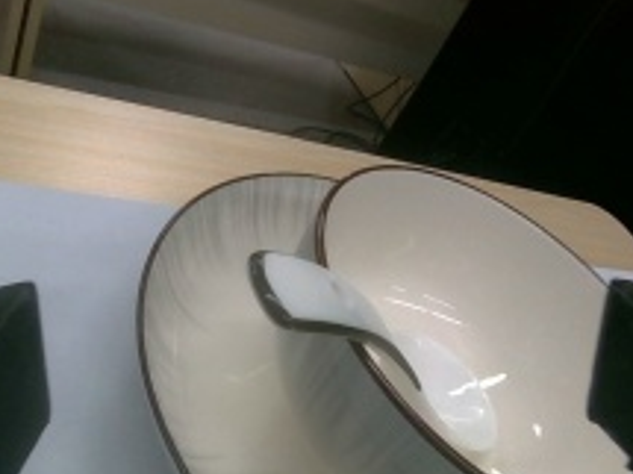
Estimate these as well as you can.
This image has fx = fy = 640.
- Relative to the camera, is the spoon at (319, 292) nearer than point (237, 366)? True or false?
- True.
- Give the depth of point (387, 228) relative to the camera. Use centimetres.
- 20 centimetres.
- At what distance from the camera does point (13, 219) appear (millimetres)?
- 210 millimetres.
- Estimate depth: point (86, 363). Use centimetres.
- 18 centimetres.
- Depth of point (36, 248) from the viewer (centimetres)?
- 21 centimetres.
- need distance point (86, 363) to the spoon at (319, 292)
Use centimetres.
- 10 centimetres.
